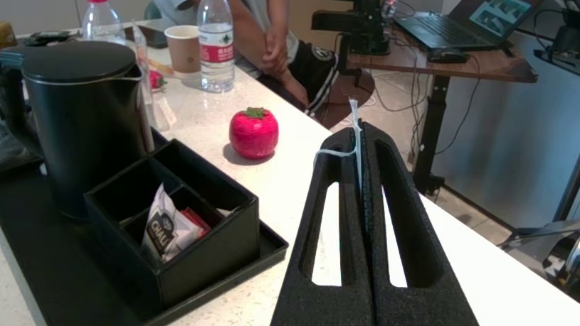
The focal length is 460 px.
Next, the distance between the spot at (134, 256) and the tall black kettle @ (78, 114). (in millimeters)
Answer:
169 mm.
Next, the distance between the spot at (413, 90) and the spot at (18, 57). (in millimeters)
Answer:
1229 mm.
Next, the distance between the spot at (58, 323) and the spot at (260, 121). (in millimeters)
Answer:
358 mm.
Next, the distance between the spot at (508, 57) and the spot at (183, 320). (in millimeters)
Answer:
1182 mm.
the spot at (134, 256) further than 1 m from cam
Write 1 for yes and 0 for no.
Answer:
0
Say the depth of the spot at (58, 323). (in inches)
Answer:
17.7 in.
